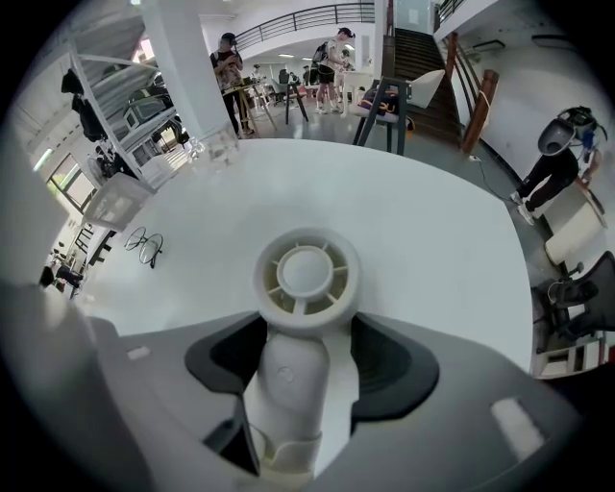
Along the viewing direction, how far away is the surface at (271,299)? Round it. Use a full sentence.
The surface at (271,299) is at a depth of 0.08 metres.

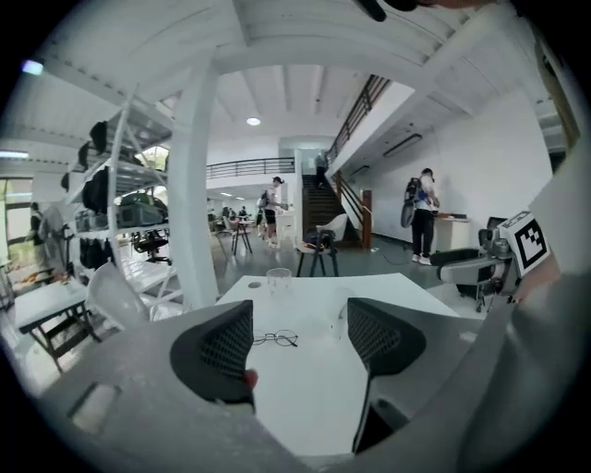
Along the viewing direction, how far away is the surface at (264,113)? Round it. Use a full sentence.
The surface at (264,113) is at a depth of 5.38 metres.

